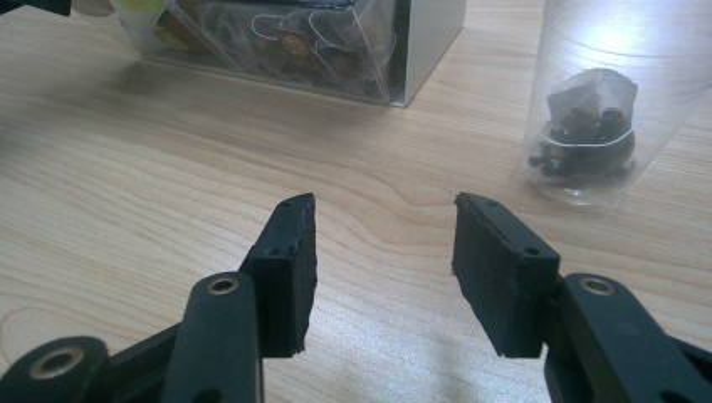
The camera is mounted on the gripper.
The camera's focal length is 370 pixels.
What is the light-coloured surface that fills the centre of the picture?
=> It is a surface with a light wood-grain pattern, such as a tabletop.
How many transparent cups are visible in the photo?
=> There is one transparent cup visible.
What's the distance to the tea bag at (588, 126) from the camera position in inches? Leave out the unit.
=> 5.5
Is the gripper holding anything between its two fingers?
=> No, it is not.
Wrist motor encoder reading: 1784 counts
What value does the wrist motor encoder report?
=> The wrist motor encoder reports 1784 counts.
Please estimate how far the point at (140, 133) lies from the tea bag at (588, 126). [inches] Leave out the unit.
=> 10.3
